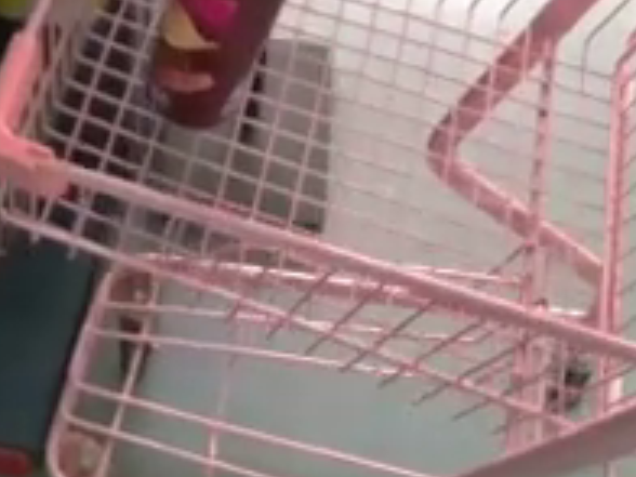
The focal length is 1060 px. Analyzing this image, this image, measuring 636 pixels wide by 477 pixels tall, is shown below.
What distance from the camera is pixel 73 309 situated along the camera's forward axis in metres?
1.14

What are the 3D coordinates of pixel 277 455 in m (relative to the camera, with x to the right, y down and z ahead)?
(-0.046, 0.247, 1.211)

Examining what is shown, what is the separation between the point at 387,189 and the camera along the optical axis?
1.42m

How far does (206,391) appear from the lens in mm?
1245

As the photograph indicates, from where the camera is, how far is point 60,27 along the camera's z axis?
62.8 centimetres

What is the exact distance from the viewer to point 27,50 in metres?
0.56

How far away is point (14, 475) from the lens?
3.633 feet

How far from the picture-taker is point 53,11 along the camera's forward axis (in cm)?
60.3

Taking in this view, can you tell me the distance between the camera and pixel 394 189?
1.43 metres

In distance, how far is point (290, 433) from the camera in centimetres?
123.6
